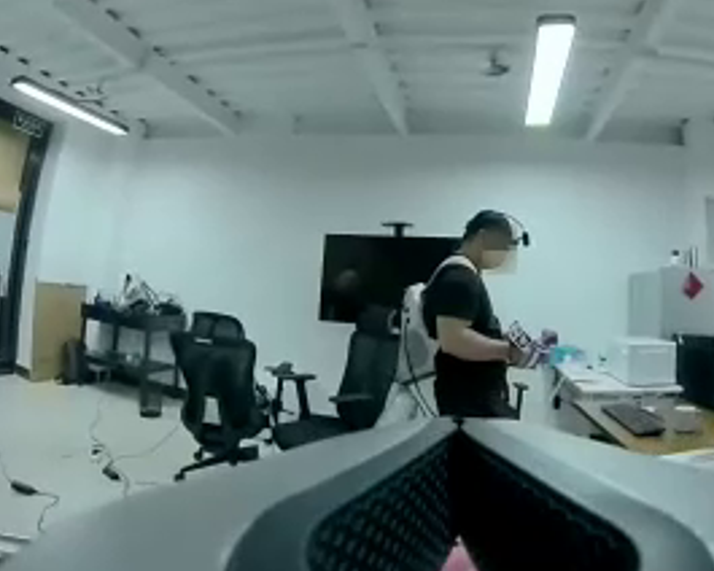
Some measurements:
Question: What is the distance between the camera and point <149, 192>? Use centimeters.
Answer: That's 377.1 centimeters.

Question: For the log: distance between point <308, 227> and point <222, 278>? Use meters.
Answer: Around 0.865 meters, point to point.

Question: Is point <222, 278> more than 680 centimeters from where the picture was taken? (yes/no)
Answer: No.

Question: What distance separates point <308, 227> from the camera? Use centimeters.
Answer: Looks like 338.1 centimeters.

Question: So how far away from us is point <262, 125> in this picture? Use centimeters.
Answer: Depth: 357.8 centimeters.

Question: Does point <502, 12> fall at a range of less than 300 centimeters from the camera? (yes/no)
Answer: Yes.

